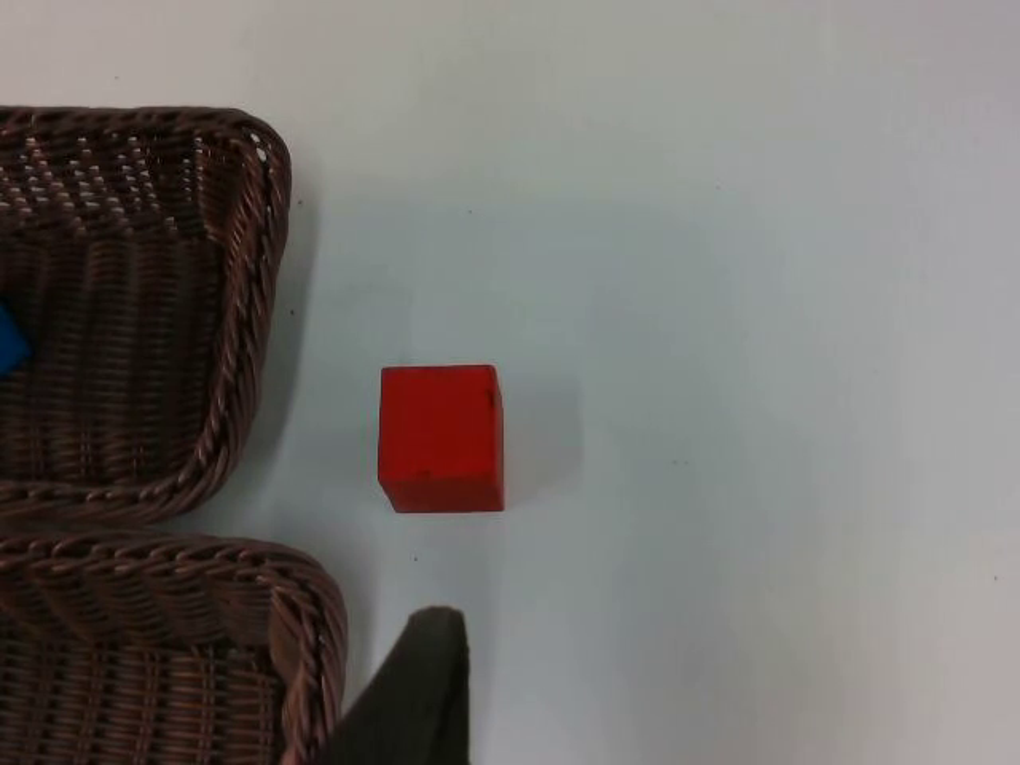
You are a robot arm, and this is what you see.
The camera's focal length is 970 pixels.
Q: What would you say the width of the red cube is?
A. 0.131 m
B. 0.030 m
C. 0.080 m
D. 0.049 m
A: D. 0.049 m
Q: Guess how far the red cube is from the lens.
A. 0.395 m
B. 0.200 m
C. 0.777 m
D. 1.530 m
A: A. 0.395 m
